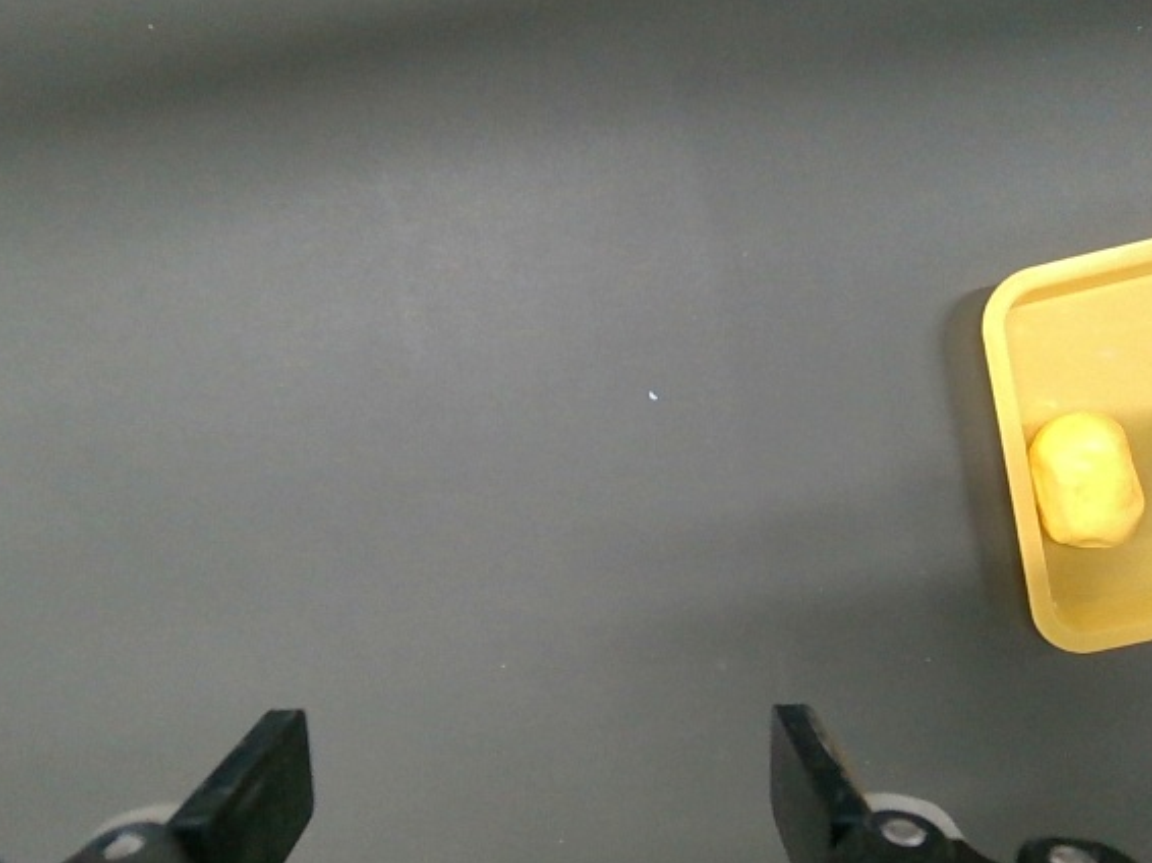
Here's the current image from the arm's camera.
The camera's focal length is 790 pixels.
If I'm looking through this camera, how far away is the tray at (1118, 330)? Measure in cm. 52.7 cm.
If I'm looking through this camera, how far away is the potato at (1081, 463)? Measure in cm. 48.6 cm.
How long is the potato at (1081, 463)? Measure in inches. 3.4 in.
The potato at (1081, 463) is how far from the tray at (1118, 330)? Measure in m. 0.110 m.
